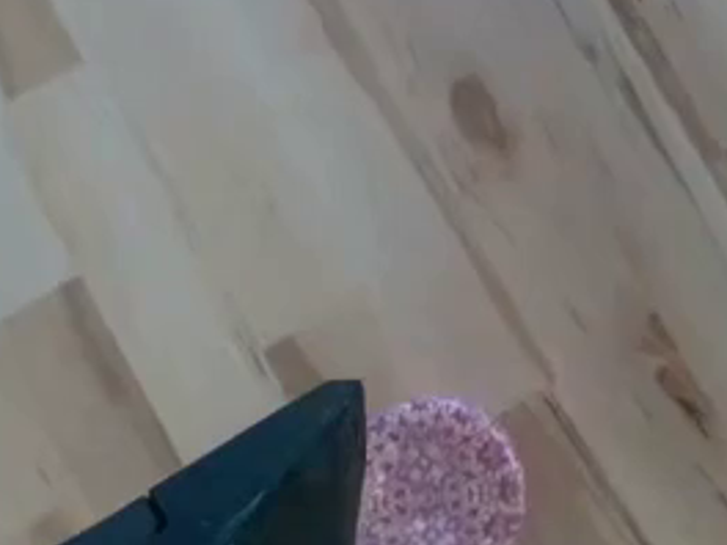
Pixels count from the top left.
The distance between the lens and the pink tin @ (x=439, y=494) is 28.1 centimeters.
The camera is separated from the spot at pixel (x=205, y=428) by 33.3 centimeters.
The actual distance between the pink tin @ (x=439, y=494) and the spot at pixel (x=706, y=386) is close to 10.9 centimeters.
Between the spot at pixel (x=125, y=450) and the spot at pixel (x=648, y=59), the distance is 23.9 centimeters.
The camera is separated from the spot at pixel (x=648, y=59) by 32.4 centimeters.
